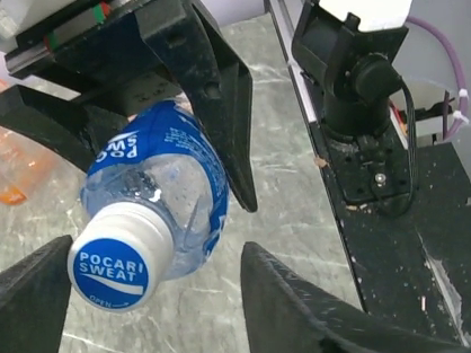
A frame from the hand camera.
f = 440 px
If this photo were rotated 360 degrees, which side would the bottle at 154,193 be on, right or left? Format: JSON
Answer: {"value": "left"}
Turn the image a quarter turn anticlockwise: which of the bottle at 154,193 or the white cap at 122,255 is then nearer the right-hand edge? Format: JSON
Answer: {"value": "the white cap"}
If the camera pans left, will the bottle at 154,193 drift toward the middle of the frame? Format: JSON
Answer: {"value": "yes"}
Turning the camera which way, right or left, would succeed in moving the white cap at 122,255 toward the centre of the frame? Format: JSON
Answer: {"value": "left"}
